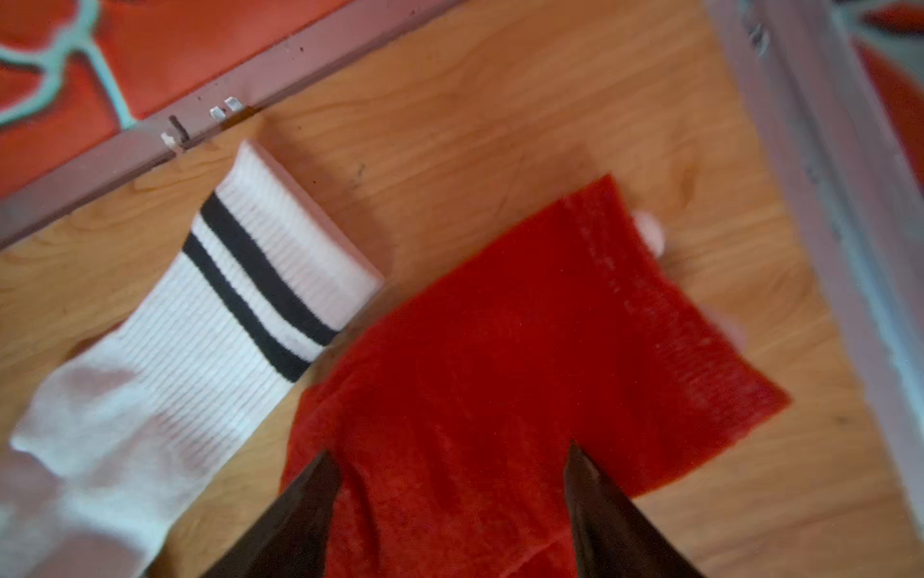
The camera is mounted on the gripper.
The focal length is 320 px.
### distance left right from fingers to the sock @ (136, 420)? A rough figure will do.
Left by 0.13 m

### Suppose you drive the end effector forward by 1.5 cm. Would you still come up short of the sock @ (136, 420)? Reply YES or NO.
YES

